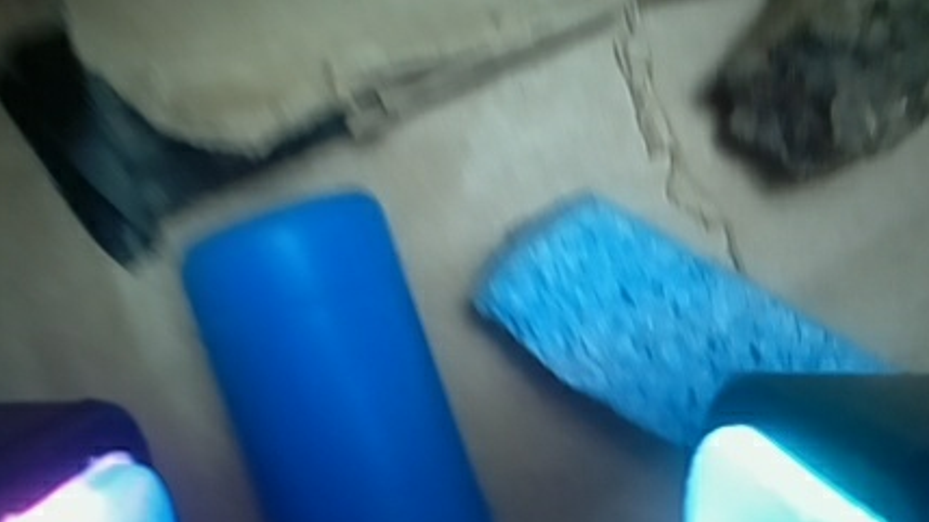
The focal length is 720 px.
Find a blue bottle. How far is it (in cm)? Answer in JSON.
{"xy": [369, 490], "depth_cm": 10.3}
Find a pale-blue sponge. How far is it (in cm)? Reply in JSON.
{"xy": [644, 325], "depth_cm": 10.7}
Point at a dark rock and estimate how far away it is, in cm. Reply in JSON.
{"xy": [854, 55], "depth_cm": 10.2}
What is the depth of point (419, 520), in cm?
10.4
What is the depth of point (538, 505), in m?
0.12
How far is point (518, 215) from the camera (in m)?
0.13
